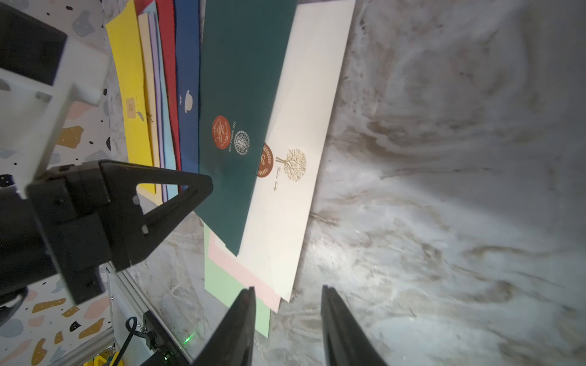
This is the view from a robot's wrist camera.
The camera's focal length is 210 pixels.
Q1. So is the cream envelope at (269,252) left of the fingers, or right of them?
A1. left

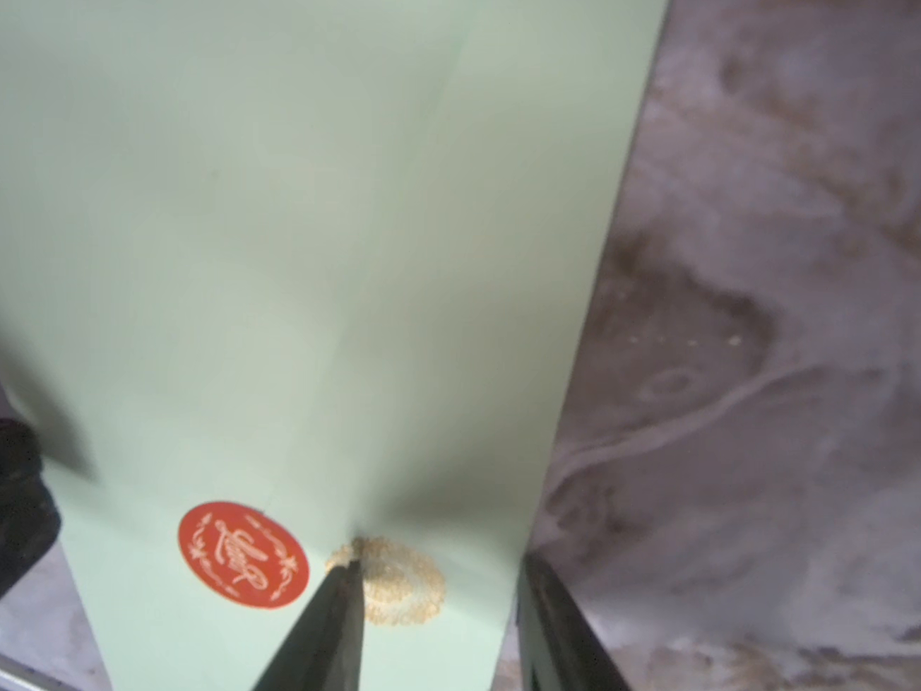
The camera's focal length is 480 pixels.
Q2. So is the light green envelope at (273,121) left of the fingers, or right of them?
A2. left

